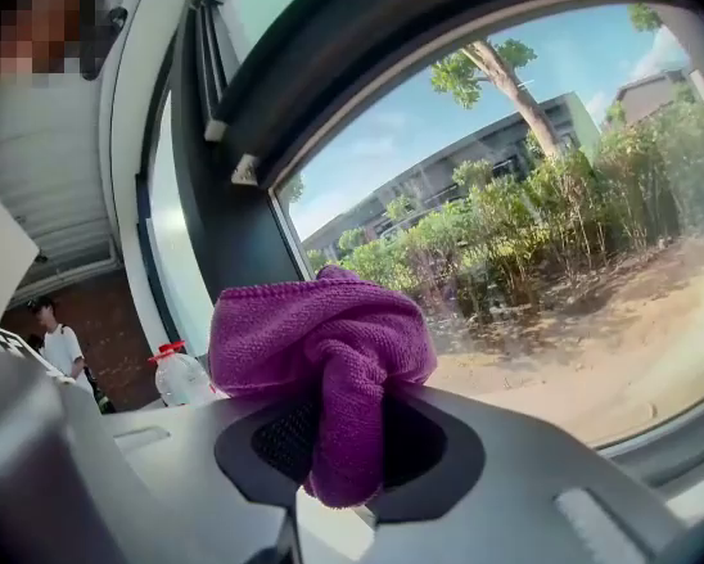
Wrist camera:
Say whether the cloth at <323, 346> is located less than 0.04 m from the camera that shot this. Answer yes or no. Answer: no
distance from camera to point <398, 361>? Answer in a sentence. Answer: Point <398, 361> sits 8.7 cm from the camera.
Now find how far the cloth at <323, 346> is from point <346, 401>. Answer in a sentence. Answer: The vector from point <346, 401> to the cloth at <323, 346> has a length of 2.7 cm.
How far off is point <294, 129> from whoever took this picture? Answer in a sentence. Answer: From the viewpoint of this photo, point <294, 129> is 21.6 cm away.
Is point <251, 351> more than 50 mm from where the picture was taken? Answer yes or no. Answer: yes
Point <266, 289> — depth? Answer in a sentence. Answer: From the viewpoint of this photo, point <266, 289> is 8.1 cm away.
